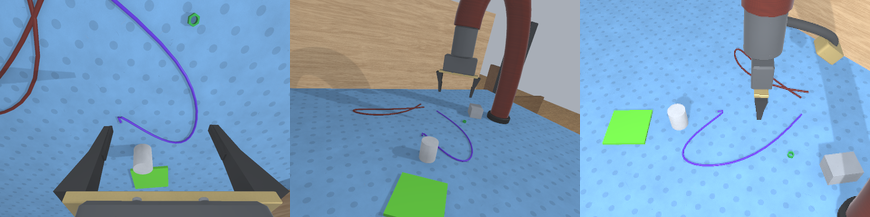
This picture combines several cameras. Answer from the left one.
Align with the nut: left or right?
Right.
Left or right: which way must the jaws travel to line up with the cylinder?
Left.
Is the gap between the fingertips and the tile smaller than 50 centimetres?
Yes.
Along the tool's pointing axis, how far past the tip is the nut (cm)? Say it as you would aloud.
Twelve centimetres.
